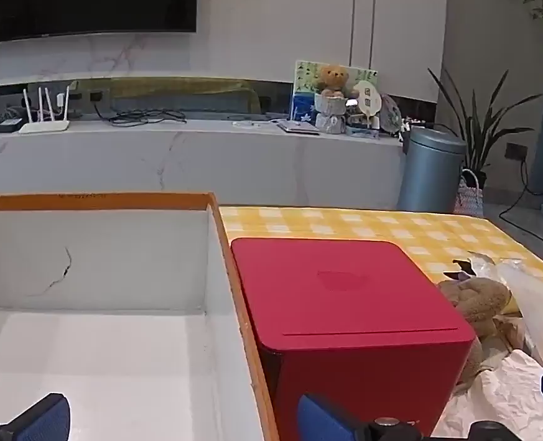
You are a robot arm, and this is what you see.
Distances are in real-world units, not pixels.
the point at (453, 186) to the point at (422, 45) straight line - 2.4 feet
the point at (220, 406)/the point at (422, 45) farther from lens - The point at (422, 45)
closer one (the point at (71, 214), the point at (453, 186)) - The point at (71, 214)
